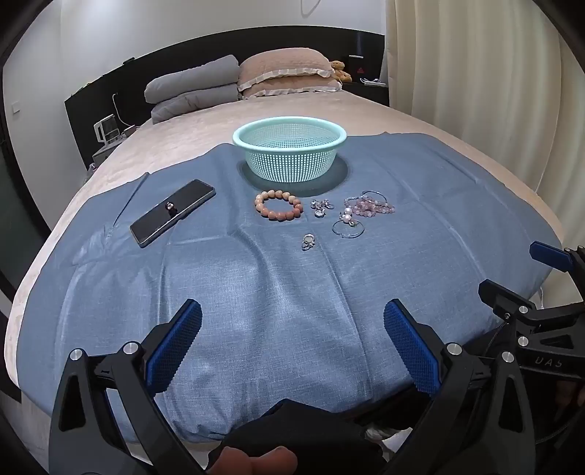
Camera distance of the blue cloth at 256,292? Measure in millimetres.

About 228 mm from the camera.

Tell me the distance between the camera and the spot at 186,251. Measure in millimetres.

It's 273 mm away.

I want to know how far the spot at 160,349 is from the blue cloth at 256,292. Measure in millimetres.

Straight line: 164 mm.

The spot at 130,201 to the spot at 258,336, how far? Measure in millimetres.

About 405 mm.

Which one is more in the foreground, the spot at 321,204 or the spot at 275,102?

The spot at 321,204 sits closer.

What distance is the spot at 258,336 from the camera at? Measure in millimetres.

About 199 mm.

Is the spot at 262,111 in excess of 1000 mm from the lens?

No.

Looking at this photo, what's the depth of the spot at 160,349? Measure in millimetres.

Depth: 65 mm.

